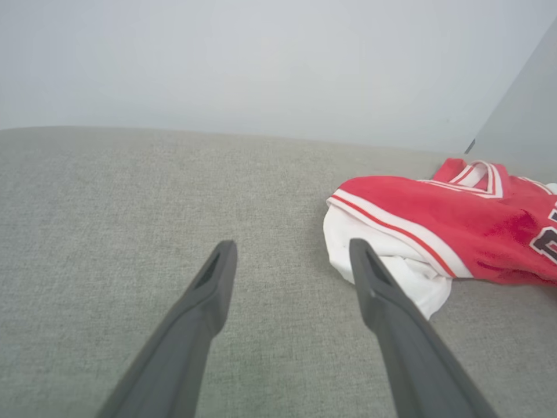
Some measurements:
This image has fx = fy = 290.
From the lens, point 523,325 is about 20.6cm away.
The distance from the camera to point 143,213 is 24.4cm.
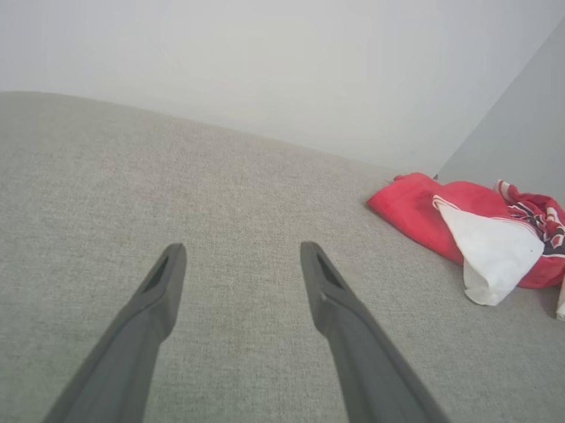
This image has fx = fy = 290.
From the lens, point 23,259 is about 16.6cm away.
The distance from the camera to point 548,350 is 27.1cm.
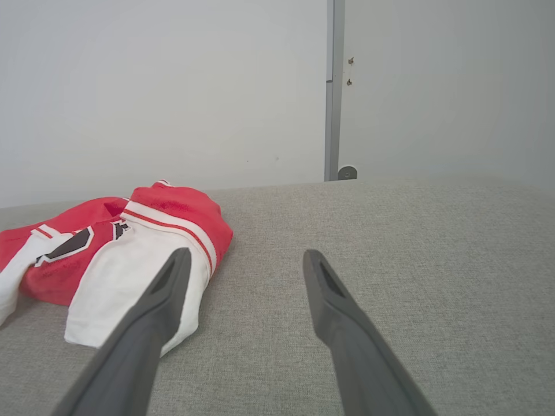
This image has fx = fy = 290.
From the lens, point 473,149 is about 68.4cm away.
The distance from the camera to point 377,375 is 6.5cm.
